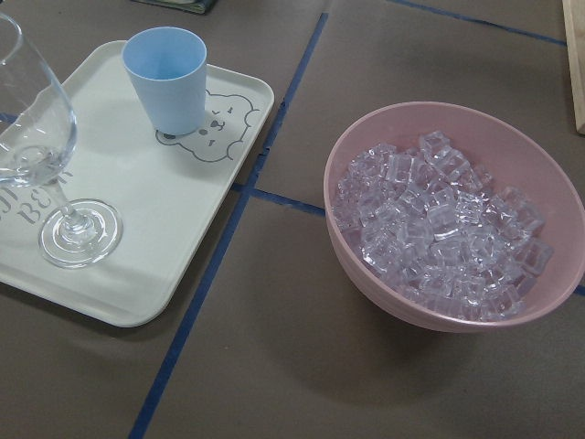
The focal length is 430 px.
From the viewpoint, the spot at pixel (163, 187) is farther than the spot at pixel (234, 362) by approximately 79 millimetres.
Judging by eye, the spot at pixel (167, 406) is 315 millimetres from the camera.
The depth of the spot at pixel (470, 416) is 329 millimetres.
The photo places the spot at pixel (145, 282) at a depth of 363 millimetres.
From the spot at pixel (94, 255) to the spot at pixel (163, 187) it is 90 millimetres.
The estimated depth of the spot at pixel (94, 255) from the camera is 369 millimetres.
